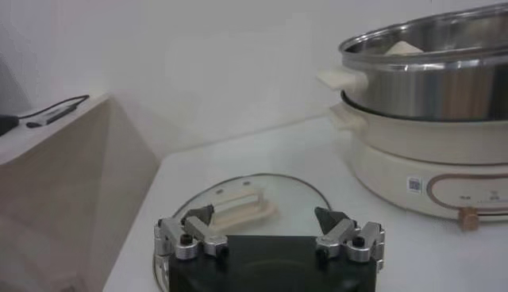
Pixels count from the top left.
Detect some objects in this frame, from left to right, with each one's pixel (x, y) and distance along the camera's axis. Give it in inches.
black electronic device: [7, 122], 18.6 in
black electronic device: [48, 118], 17.9 in
glass pot lid: [258, 204], 15.4 in
cream electric cooker: [424, 104], 11.0 in
stainless steel steamer pot: [460, 74], 9.8 in

